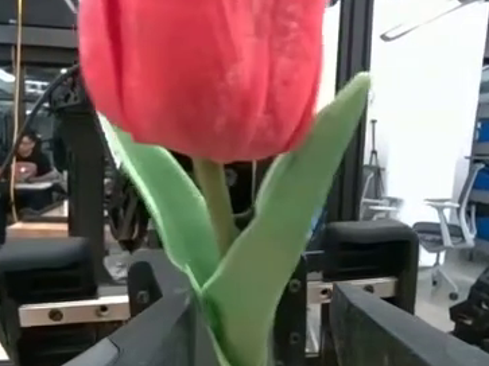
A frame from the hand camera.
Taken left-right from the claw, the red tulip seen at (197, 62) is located 1.4 cm left.
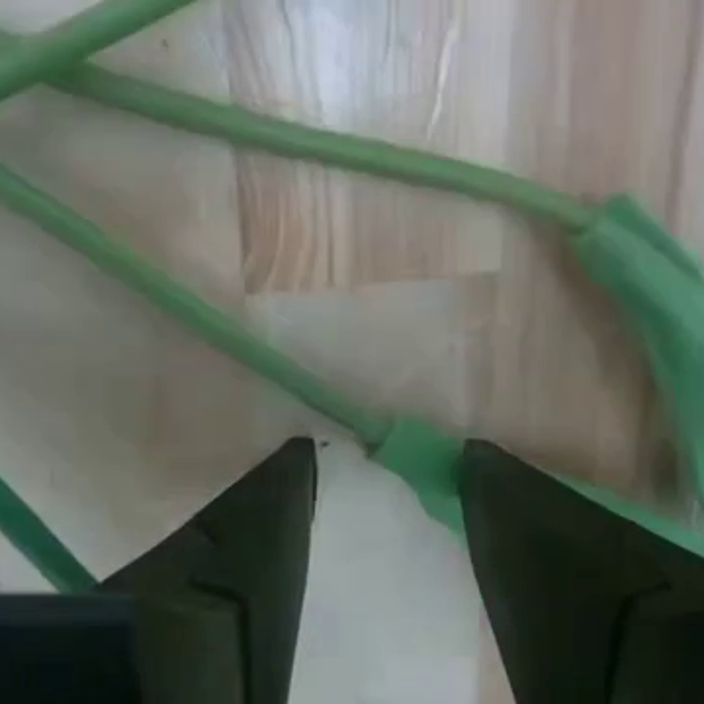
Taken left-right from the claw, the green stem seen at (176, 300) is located 3.1 cm left.
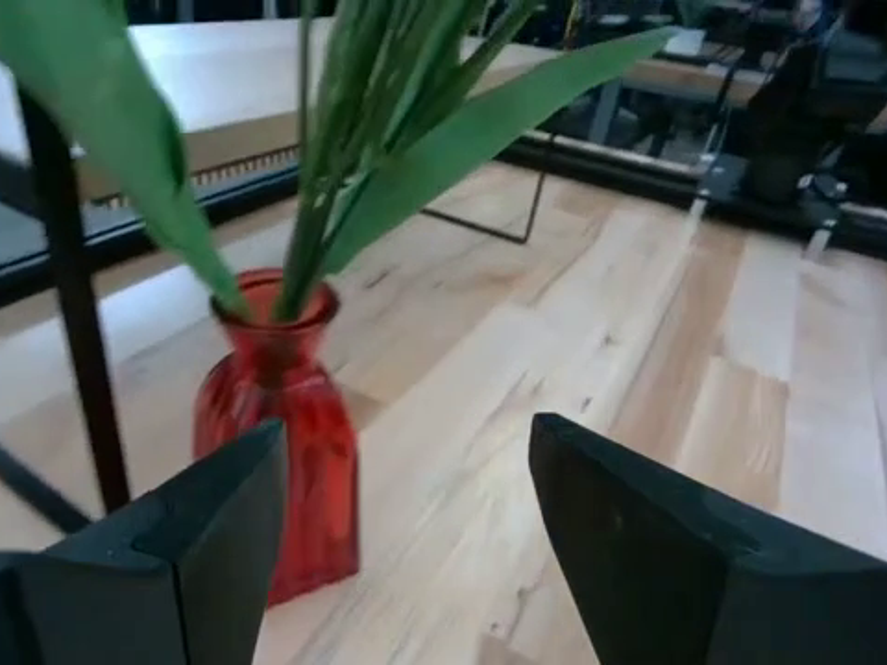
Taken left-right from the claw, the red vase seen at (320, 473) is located 2.3 cm left.
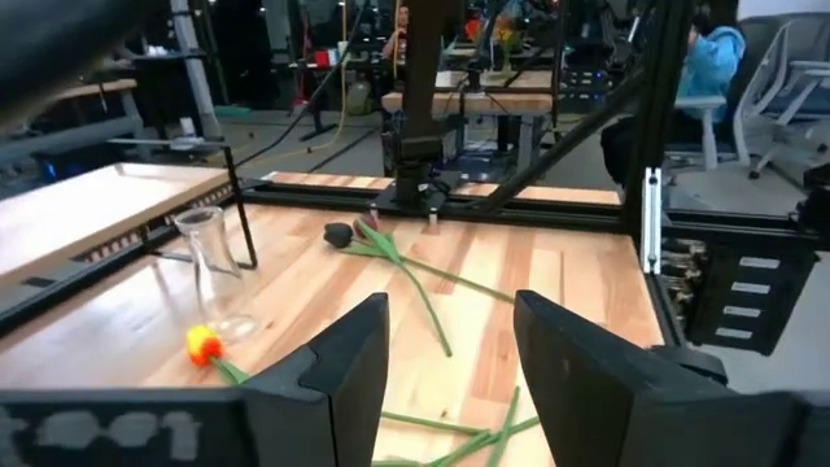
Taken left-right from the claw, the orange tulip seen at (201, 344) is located 22.6 cm left.
